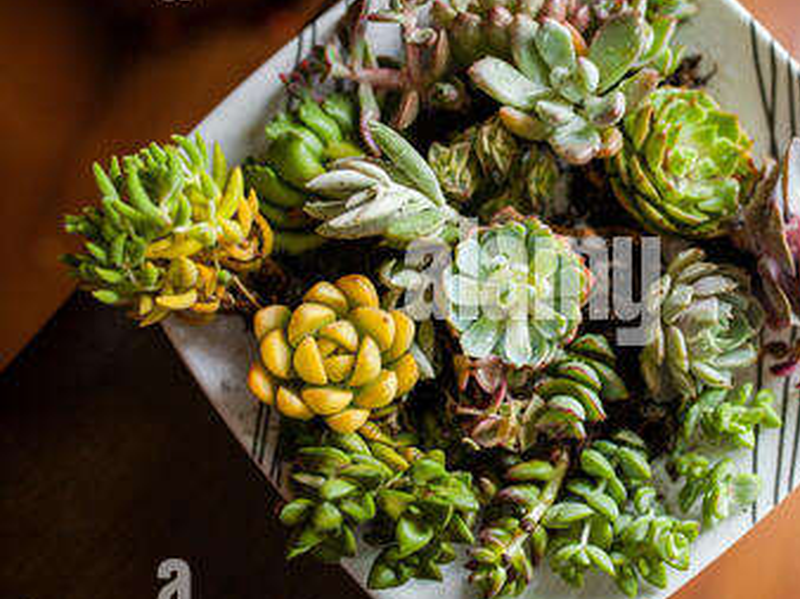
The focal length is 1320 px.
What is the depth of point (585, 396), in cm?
41.4
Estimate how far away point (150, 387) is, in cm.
50.4
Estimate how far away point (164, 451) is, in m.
0.503
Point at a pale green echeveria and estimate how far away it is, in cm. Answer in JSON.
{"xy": [569, 84], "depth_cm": 40.9}
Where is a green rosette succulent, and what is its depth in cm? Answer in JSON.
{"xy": [169, 233], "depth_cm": 38.9}
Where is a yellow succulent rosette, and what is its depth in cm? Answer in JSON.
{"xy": [334, 356], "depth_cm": 39.6}
